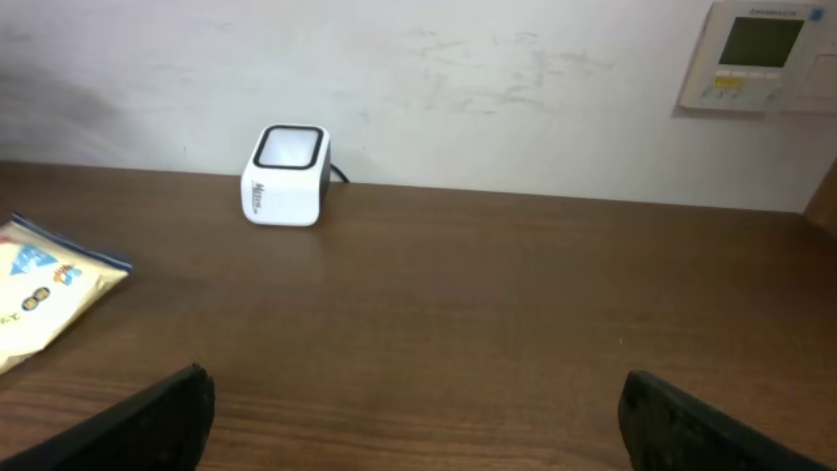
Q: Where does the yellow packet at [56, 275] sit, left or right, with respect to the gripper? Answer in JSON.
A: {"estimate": "left"}
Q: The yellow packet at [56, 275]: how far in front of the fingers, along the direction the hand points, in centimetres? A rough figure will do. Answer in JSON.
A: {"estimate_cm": 22}
